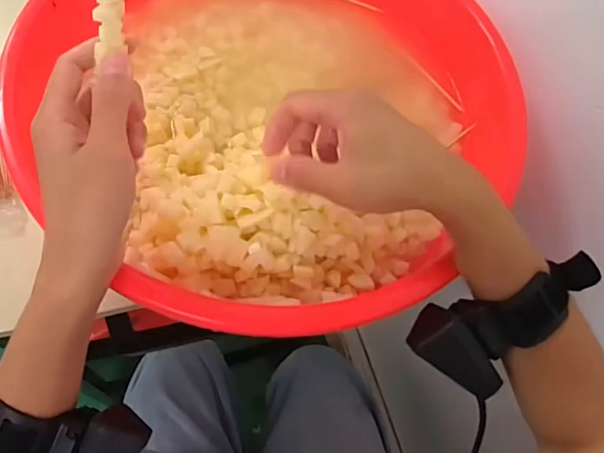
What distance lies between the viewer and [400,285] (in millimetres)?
295

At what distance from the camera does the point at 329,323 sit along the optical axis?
0.946ft

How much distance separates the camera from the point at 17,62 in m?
0.322

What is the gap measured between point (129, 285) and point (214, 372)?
0.435m

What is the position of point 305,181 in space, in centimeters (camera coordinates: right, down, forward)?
(0.2, -2.5, 29.3)

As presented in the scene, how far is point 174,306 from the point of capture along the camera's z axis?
27.4 centimetres

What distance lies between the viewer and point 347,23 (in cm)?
48.1

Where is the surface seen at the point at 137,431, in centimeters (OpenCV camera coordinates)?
(-8.5, 11.7, 27.0)

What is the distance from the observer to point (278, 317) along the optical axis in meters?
0.282

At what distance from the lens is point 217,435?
613 mm

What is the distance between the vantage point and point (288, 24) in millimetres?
467

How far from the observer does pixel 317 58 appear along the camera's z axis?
45.8cm

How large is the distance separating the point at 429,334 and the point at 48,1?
0.359m

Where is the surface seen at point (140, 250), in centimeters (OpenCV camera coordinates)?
(-10.5, 1.7, 33.7)
